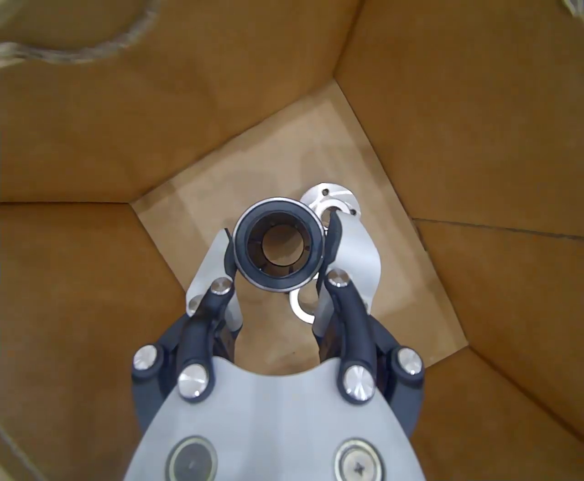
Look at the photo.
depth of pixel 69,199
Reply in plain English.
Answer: The depth is 13.4 centimetres.
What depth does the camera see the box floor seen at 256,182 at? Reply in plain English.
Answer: About 19.1 centimetres.
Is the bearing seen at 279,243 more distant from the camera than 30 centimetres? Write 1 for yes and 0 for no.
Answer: 0
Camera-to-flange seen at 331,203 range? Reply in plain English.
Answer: The depth is 17.8 centimetres.
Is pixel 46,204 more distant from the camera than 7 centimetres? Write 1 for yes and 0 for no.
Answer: 1
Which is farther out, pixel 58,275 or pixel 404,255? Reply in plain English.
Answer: Farther: pixel 404,255
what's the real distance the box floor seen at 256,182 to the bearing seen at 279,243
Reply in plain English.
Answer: That's roughly 5.7 centimetres.
